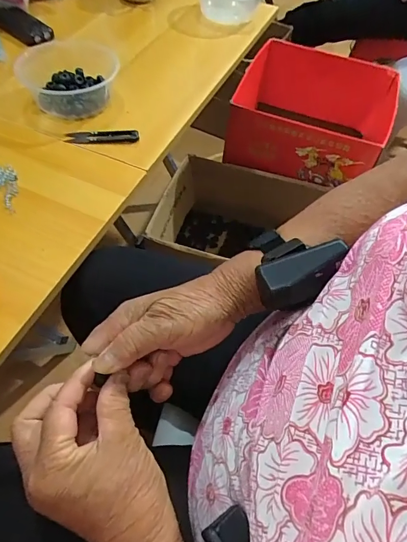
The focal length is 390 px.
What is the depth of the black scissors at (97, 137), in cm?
54.8
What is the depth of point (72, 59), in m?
0.552
